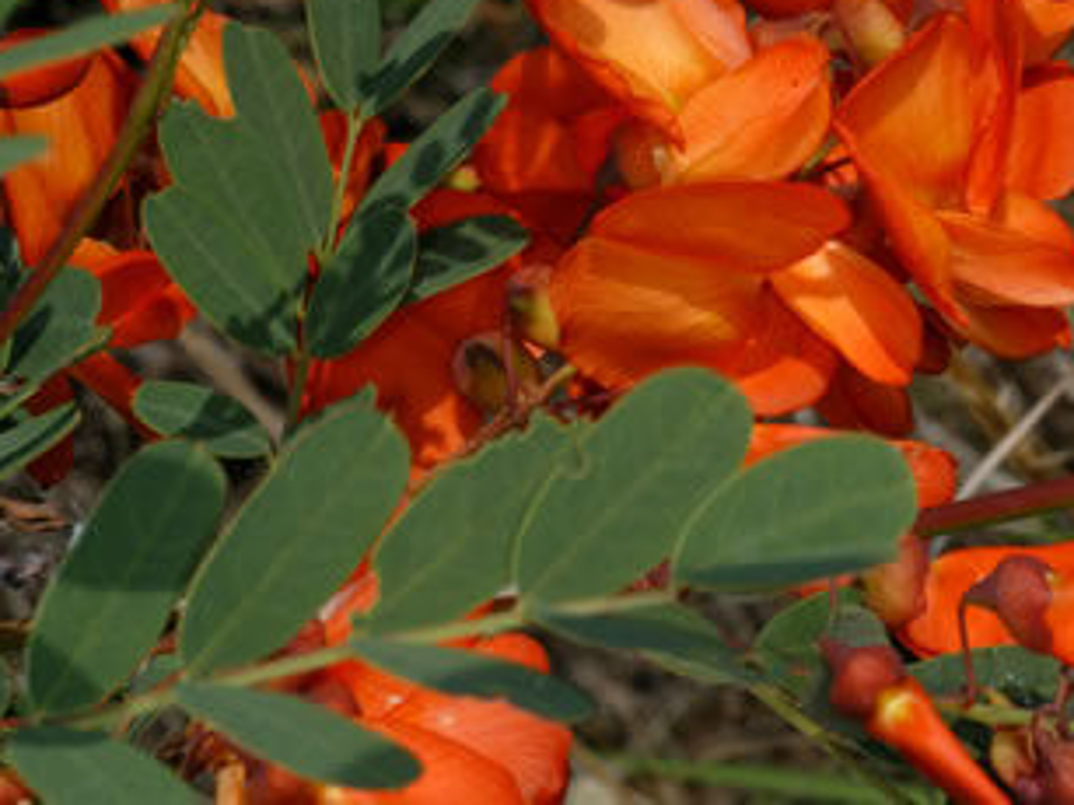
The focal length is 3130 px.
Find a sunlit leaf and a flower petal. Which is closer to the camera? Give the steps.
Sunlit leaf: pixel (124, 575), depth ~ 16.8 cm
Flower petal: pixel (638, 19), depth ~ 20.3 cm
Comparison: 16.8 < 20.3
Closer to the camera: sunlit leaf
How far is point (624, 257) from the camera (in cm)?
19.1
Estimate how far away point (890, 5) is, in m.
0.209
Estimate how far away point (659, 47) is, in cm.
20.3
